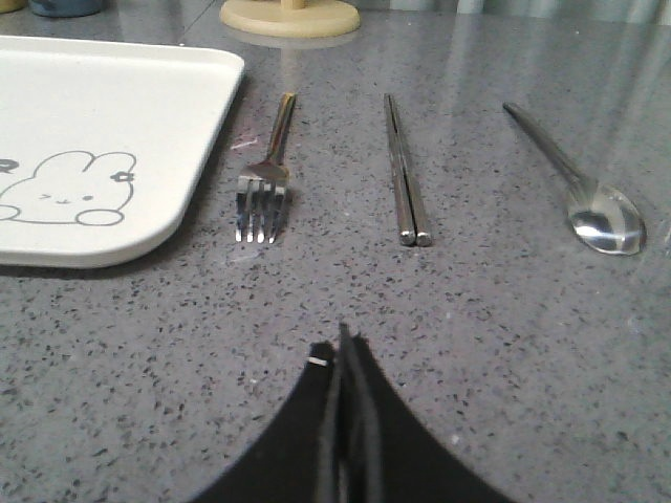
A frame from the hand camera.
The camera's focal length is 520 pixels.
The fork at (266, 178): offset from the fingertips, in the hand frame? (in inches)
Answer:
1.4 inches to the left, 0.5 inches up, 5.6 inches forward.
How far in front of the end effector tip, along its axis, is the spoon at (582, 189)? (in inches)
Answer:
7.0 inches.
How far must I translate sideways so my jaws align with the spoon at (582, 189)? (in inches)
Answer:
5.2 inches to the right.
